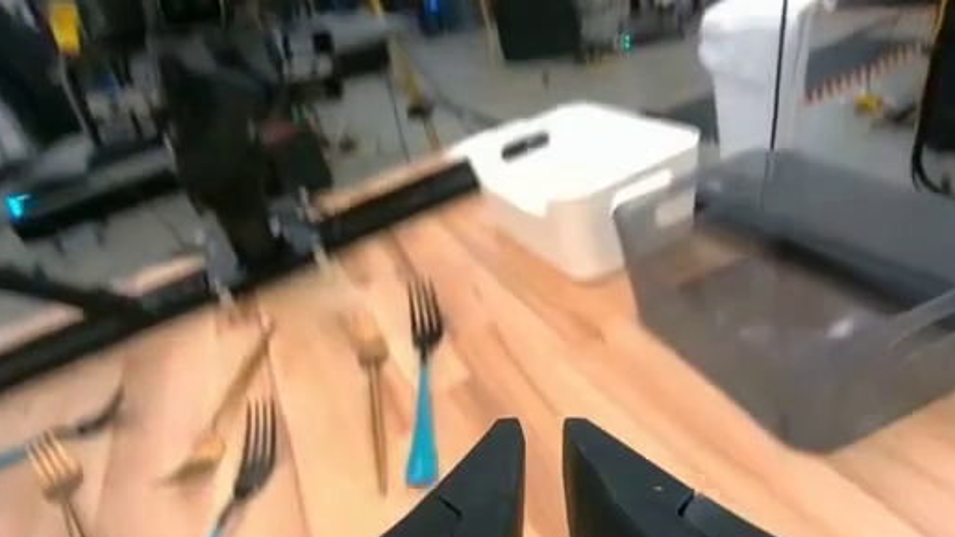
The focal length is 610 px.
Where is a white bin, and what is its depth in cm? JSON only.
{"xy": [582, 167], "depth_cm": 63.8}
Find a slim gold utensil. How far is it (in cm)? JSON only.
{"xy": [208, 450], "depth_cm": 43.4}
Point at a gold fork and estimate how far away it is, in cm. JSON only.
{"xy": [56, 465], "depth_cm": 45.8}
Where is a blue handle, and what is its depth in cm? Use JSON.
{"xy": [421, 462], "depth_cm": 37.4}
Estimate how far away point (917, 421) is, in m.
0.313
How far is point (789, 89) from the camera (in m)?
2.000
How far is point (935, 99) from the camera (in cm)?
197.2
